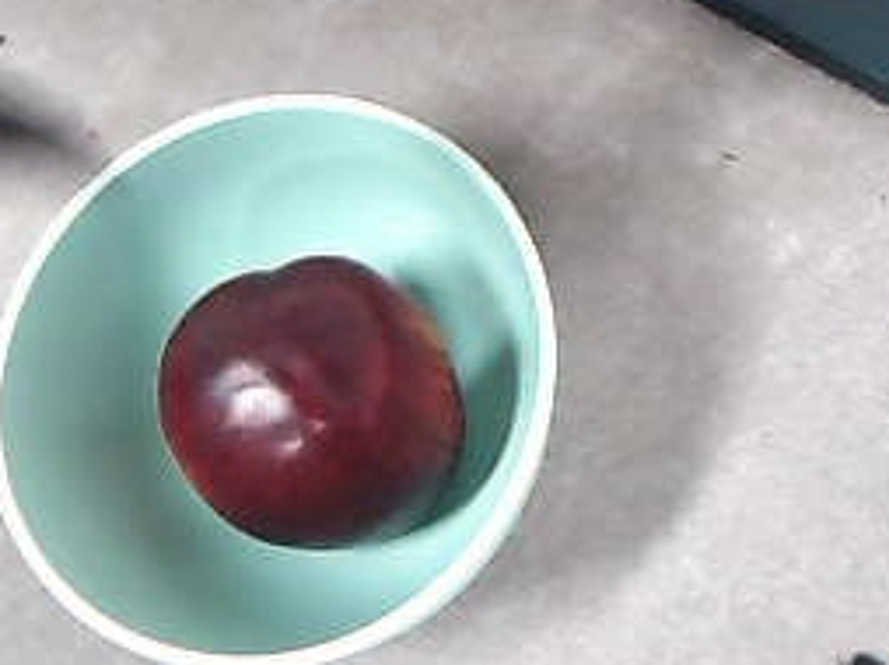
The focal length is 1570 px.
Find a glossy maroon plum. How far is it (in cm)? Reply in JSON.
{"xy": [313, 407], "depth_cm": 30.0}
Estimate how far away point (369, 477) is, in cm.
30.5
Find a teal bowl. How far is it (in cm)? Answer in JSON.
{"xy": [250, 183], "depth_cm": 35.2}
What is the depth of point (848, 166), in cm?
34.6
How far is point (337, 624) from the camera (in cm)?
30.9
